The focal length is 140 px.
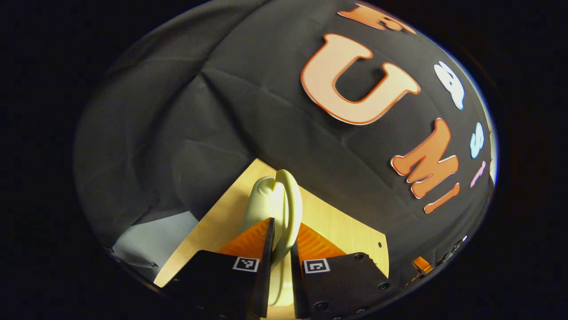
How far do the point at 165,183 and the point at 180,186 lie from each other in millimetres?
86

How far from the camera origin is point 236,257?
67 mm

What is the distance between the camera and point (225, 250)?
0.080 meters

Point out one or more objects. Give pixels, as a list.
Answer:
- pale shell (261,200)

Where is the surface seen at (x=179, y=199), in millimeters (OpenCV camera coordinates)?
(-602, 242, 632)

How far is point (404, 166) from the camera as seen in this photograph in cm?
31.2

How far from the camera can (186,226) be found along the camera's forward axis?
2.141 feet

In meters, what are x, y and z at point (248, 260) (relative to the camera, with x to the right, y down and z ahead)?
(-0.021, 0.068, 0.066)

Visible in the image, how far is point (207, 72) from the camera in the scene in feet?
1.025

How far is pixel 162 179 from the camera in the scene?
0.490 metres

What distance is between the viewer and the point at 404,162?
30.2 cm

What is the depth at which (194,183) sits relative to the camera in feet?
1.887
